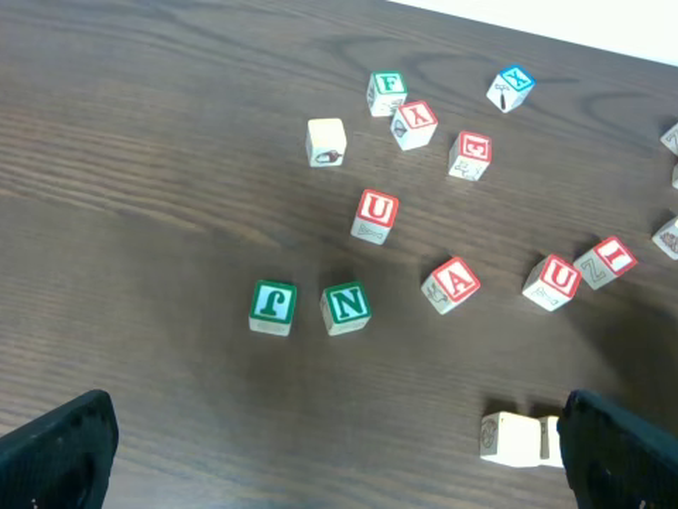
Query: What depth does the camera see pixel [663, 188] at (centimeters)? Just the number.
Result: 47.4
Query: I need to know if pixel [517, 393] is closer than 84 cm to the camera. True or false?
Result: true
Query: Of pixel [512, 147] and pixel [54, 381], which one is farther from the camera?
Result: pixel [512, 147]
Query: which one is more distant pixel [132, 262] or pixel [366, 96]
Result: pixel [366, 96]
